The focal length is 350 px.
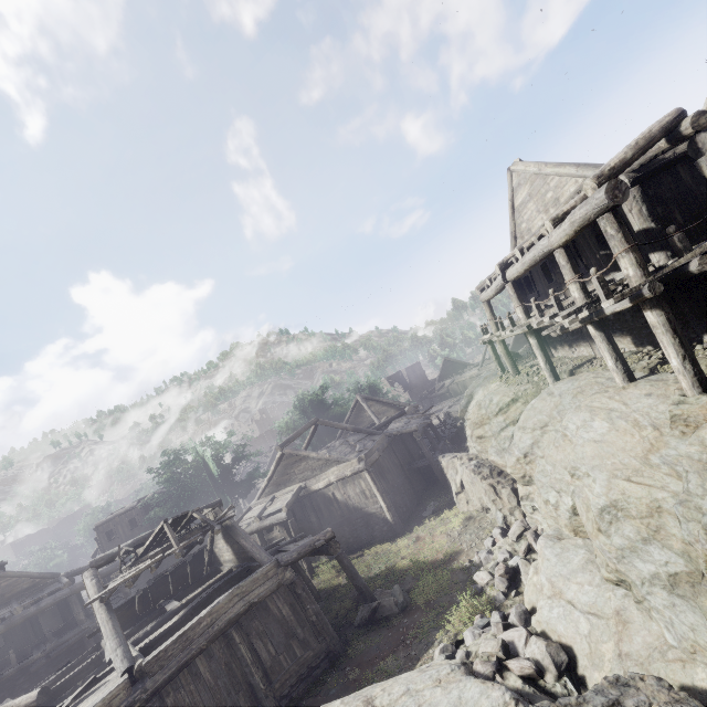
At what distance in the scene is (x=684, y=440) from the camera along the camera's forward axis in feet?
24.2

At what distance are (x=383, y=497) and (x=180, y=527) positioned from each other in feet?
35.2

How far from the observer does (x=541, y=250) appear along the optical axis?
11.1 m

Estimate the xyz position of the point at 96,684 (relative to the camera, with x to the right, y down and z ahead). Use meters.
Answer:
(-7.68, 9.89, 10.57)

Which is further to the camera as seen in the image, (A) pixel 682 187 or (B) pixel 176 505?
(B) pixel 176 505

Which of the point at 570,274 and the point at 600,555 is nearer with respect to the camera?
the point at 600,555

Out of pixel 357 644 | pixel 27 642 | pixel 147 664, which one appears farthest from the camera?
pixel 27 642

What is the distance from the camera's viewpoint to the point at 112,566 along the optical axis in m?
23.2

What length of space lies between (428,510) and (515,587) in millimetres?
9940

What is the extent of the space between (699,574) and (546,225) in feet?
29.5

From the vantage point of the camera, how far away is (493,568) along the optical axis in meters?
11.9

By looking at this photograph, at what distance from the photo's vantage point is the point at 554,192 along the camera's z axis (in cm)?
1318

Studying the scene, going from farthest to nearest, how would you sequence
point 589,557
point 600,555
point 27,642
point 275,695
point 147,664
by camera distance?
point 27,642, point 275,695, point 147,664, point 589,557, point 600,555

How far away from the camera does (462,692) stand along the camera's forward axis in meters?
7.05

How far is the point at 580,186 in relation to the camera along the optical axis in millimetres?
11703

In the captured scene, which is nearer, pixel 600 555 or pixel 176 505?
pixel 600 555

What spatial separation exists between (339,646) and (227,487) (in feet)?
79.9

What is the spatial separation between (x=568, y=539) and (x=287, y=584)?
9.08m

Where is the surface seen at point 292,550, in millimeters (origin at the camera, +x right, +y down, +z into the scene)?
(-2249, 7234, 12969)

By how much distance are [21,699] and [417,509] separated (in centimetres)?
1869

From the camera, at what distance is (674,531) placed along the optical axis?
680cm

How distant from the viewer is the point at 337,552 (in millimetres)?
13914

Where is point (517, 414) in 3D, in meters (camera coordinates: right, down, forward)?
(7.43, 2.78, 16.02)
